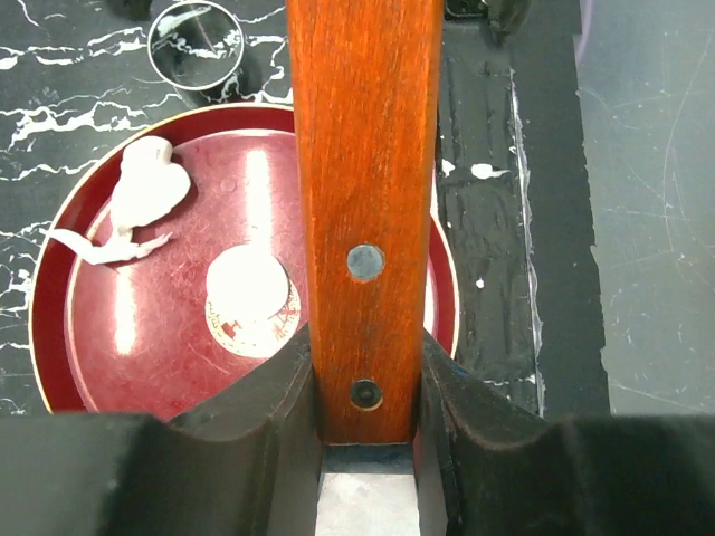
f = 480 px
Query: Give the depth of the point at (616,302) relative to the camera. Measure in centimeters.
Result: 37.2 centimeters from the camera.
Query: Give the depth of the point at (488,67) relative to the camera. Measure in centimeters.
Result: 39.4 centimeters from the camera.
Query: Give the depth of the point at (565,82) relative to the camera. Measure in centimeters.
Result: 39.2 centimeters from the camera.
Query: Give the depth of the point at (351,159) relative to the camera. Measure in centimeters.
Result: 8.4 centimeters from the camera.
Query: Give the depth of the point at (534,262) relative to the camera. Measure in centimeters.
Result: 37.4 centimeters from the camera.
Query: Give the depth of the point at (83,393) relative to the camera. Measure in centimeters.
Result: 35.7 centimeters from the camera.
